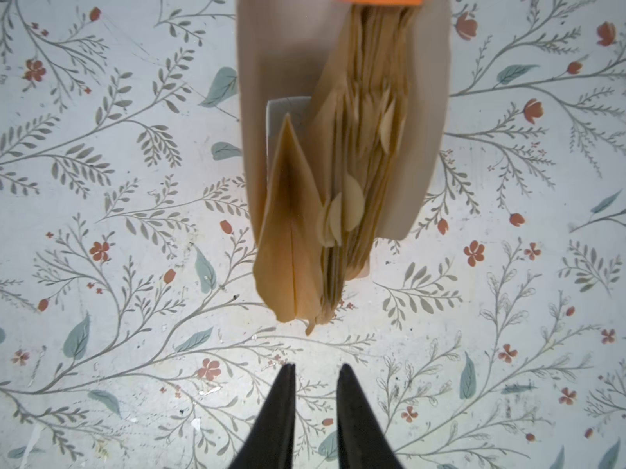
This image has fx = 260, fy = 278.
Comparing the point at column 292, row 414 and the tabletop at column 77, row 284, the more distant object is the tabletop at column 77, row 284.
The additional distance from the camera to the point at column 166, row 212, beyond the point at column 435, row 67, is 103 mm.
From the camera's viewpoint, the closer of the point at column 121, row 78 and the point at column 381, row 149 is the point at column 381, row 149.
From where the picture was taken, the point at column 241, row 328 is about 191 mm away.
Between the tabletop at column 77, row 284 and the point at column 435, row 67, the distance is 237 mm.
